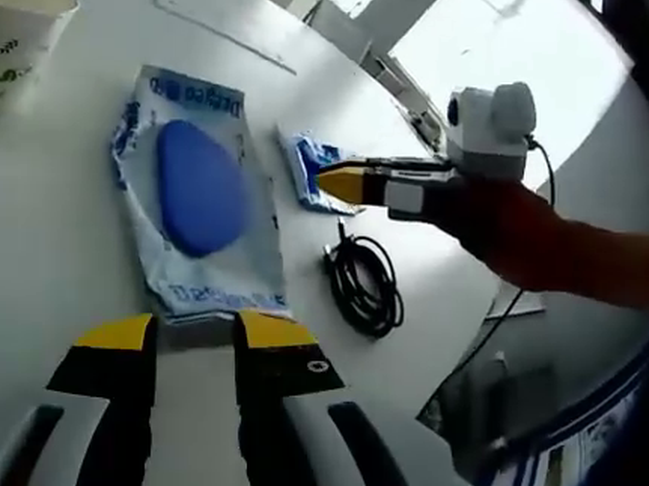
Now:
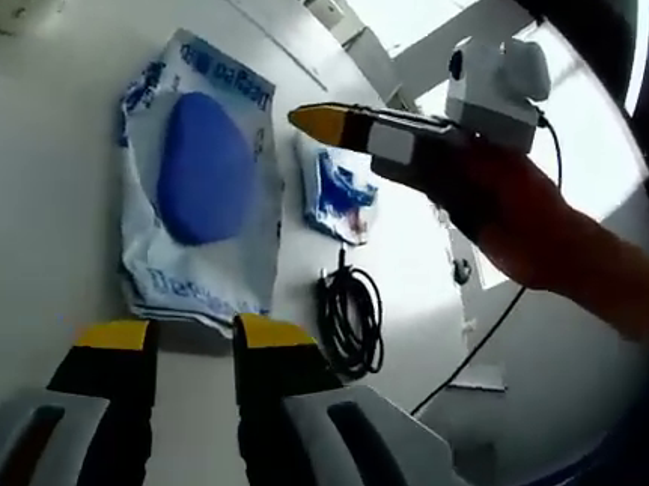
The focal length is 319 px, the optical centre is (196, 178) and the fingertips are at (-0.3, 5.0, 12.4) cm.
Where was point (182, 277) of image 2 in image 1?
[199, 285]
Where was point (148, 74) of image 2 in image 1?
[127, 117]
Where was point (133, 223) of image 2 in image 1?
[148, 253]
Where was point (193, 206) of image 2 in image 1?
[196, 225]
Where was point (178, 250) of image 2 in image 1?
[190, 263]
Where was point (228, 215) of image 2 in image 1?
[227, 223]
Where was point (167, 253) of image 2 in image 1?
[182, 268]
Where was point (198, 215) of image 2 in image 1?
[202, 231]
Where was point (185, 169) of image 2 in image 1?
[181, 193]
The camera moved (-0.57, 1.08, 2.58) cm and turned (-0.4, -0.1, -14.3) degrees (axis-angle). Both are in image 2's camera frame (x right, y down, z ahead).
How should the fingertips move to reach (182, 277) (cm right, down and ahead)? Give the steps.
Same point in image 1: (199, 285)
Lens distortion: small
With the camera's turn undone = (199, 285) rotated by (0.4, 0.1, 14.3) degrees = (173, 280)
Shift in x = 173 - 182 = -9 px, too small to triangulate
Depth by eye ≈ 14.4 cm
Right of the camera = (x - centre x) * depth / focal length = (182 - 196) * 14.4 / 319 = -0.6 cm
Down from the camera = (y - centre y) * depth / focal length = (277 - 178) * 14.4 / 319 = 4.5 cm
Offset = (right, down, depth) - fingertips = (-0.6, 4.5, 14.4) - (-0.3, 5.0, 12.4) = (-0.3, -0.5, 2.0) cm
Between the fingers? no
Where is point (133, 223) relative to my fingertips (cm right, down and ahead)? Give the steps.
Same point in image 1: (148, 253)
Lens distortion: too large to triangulate
Depth by eye ≈ 13.8 cm
Right of the camera = (x - centre x) * depth / focal length = (133 - 196) * 13.8 / 319 = -2.7 cm
Down from the camera = (y - centre y) * depth / focal length = (223 - 178) * 13.8 / 319 = 1.9 cm
Offset = (right, down, depth) - fingertips = (-2.7, 1.9, 13.8) - (-0.3, 5.0, 12.4) = (-2.4, -3.1, 1.4) cm
Between the fingers? no
